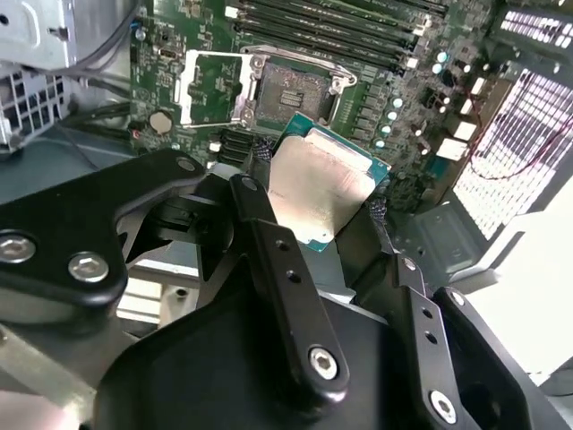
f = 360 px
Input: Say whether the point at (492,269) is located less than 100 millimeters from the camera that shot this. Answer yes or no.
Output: no
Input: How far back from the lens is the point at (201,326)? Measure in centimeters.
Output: 6.5 centimeters
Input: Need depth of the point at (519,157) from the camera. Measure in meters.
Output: 0.252 meters
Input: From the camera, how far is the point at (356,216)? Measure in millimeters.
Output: 152 millimeters
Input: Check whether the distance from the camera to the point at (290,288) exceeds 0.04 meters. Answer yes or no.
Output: yes
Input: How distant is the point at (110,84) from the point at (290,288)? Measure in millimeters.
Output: 334 millimeters
